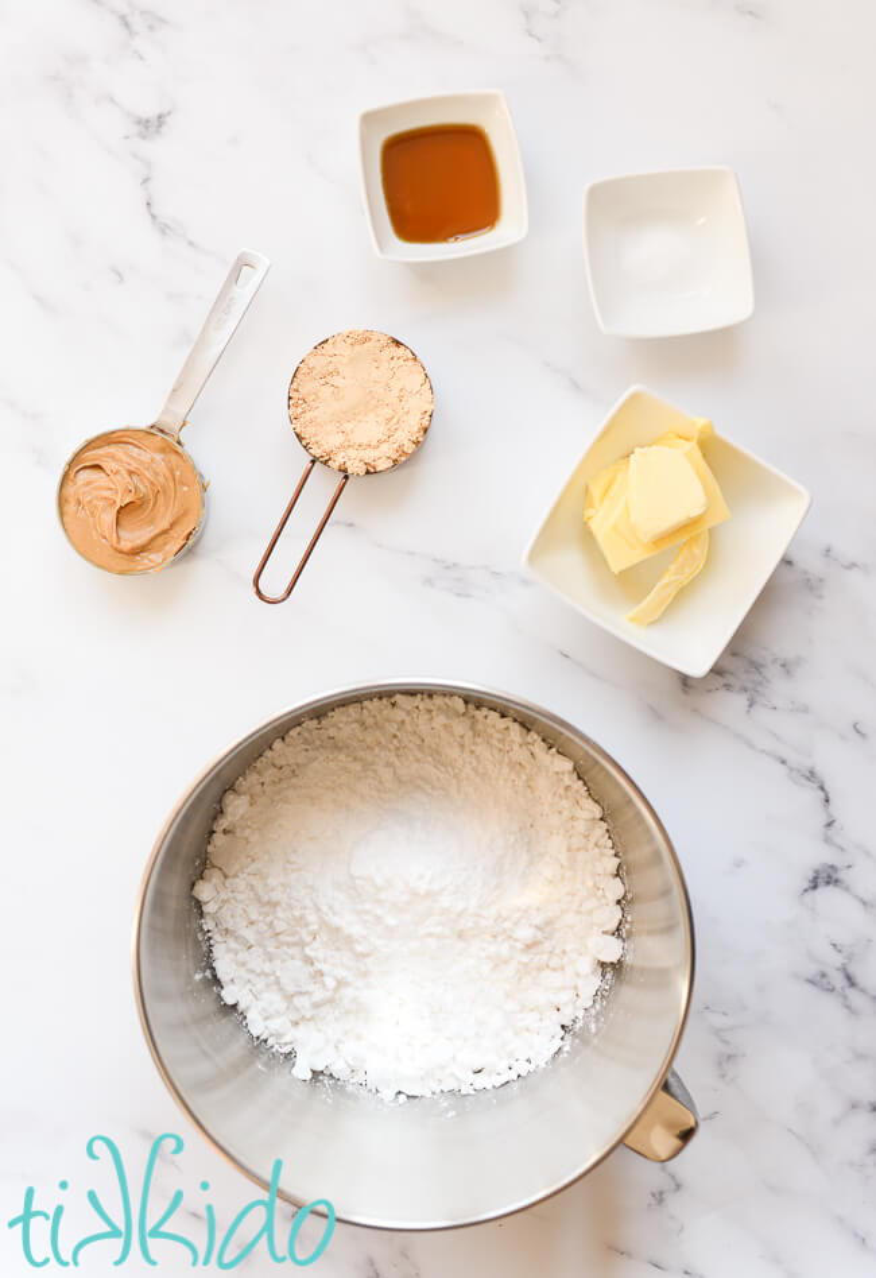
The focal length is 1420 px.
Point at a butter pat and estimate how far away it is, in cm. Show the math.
Location: (619, 503)
Opposite edges: (597, 542), (708, 464)
Apparent span = √((708 − 597)² + (542 − 464)²) = 136 px
True span ≈ 5.8 cm
Depth = focal length × true span / apparent span = 1420 × 5.8 / 136 = 60.6 cm
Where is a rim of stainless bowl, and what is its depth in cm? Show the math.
Location: (426, 690)
Opposite edges: (414, 678), (430, 1228)
Apparent span = √((430 − 414)² + (1228 − 678)²) = 550 px
True span ≈ 21.8 cm
Depth = focal length × true span / apparent span = 1420 × 21.8 / 550 = 56.3 cm
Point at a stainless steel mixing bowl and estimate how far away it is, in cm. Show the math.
Location: (433, 1130)
Opposite edges: (142, 1021), (675, 1041)
Apparent span = √((675 − 142)² + (1041 − 1021)²) = 533 px
True span ≈ 21.9 cm
Depth = focal length × true span / apparent span = 1420 × 21.9 / 533 = 58.3 cm
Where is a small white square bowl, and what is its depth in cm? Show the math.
Location: (728, 543)
Opposite edges: (523, 565), (801, 522)
Apparent span = √((801 − 523)² + (565 − 522)²) = 281 px
True span ≈ 12.3 cm
Depth = focal length × true span / apparent span = 1420 × 12.3 / 281 = 62.2 cm
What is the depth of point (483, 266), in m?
0.645
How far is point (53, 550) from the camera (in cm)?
64.9
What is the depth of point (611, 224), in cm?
63.6
